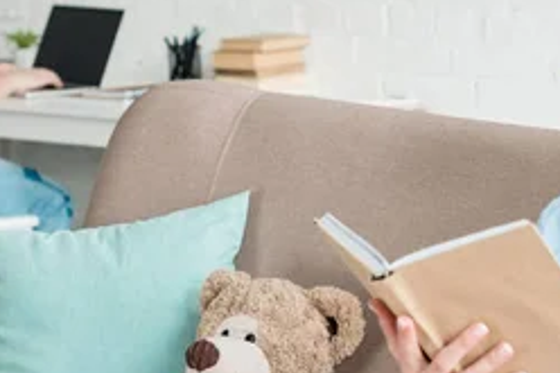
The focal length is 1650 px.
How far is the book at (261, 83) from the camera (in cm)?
378.1
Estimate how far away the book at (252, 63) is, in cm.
371.5
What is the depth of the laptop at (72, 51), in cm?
410.2
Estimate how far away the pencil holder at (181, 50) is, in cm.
394.9
